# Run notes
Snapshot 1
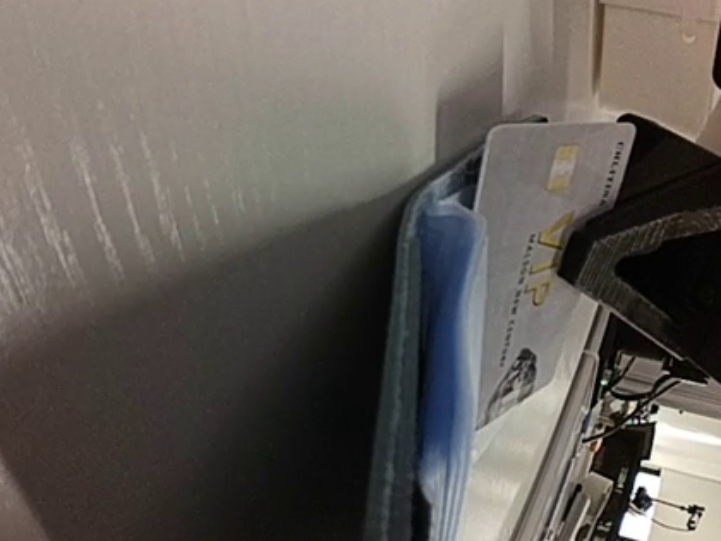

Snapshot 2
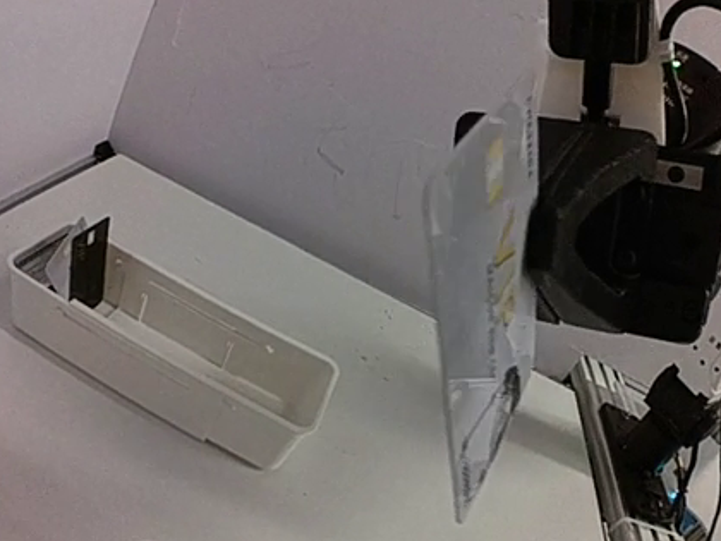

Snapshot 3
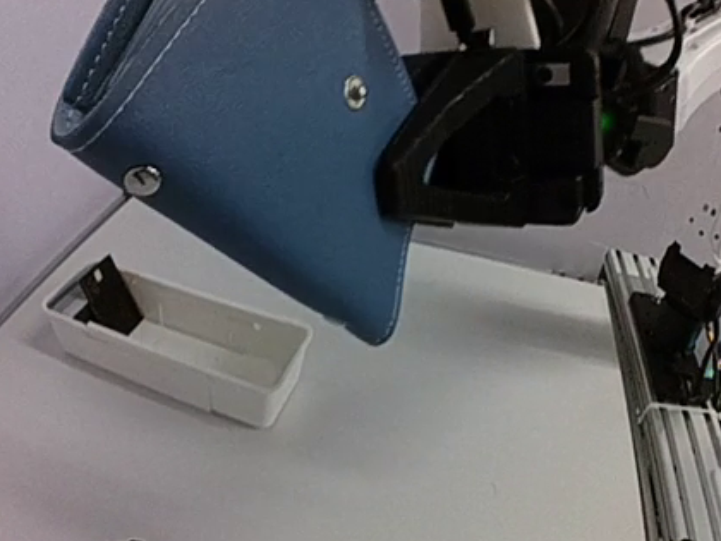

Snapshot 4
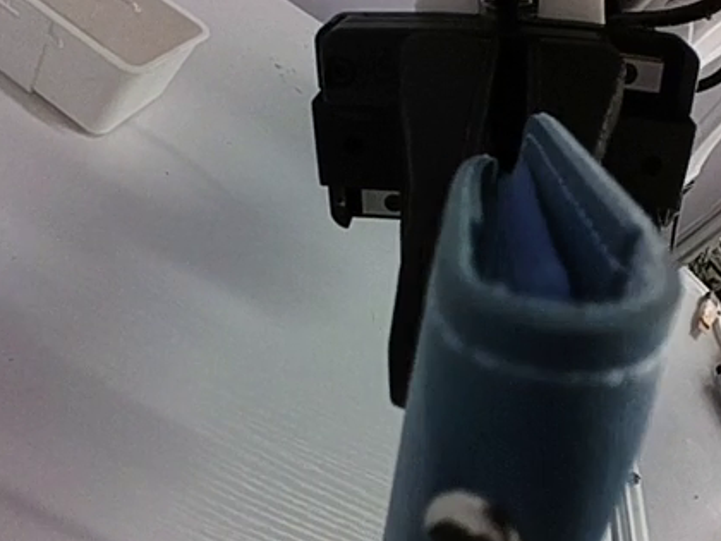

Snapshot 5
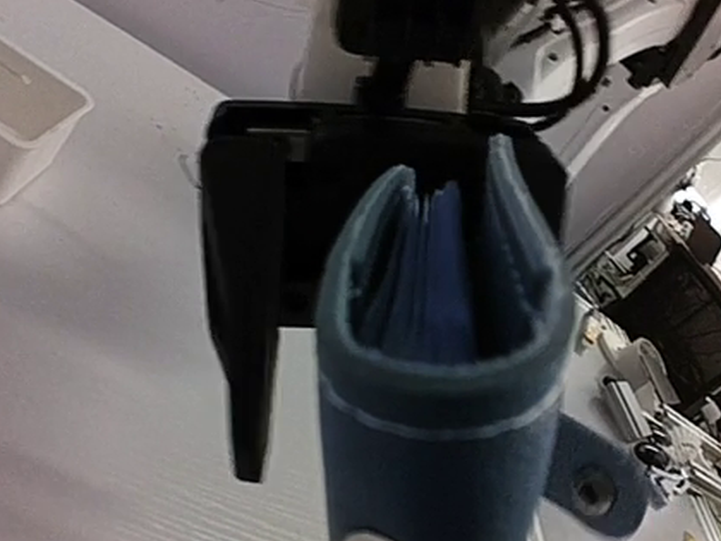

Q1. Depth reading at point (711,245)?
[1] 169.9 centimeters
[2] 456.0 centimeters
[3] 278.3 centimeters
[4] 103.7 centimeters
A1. 3

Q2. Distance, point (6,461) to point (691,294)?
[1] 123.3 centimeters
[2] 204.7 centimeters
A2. 2

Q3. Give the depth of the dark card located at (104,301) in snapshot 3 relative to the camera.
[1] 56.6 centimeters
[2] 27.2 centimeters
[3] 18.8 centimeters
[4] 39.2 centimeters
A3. 1

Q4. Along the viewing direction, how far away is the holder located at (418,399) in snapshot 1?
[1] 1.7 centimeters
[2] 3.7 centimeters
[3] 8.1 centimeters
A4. 3

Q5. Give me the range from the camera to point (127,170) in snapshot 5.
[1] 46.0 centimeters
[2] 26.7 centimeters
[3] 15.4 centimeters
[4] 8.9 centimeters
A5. 1

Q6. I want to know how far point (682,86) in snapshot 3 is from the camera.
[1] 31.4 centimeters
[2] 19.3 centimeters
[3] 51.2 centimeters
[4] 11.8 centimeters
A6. 1

